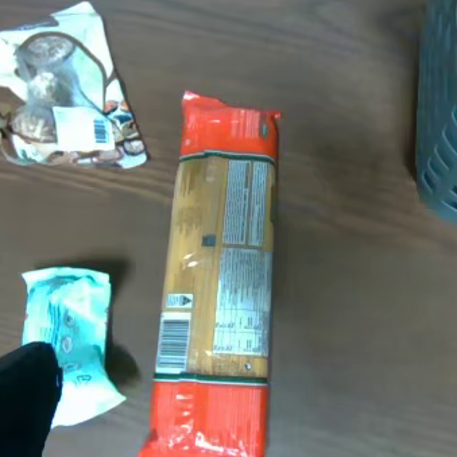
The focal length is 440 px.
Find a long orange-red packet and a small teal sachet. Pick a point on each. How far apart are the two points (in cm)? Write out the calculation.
Long orange-red packet: at (224, 282), depth: about 33.8 cm
Small teal sachet: at (74, 336), depth: about 32.8 cm
Gap across the image: about 11.8 cm
Depth gap = 33.8 - 32.8 = 1.0 cm
Straight-line distance = sqrt(gap across the image^2 + depth gap^2) = sqrt(11.8^2 + 1.0^2) = 11.8 cm
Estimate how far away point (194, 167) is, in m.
0.378
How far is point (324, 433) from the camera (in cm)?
33.0
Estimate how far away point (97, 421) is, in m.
0.333
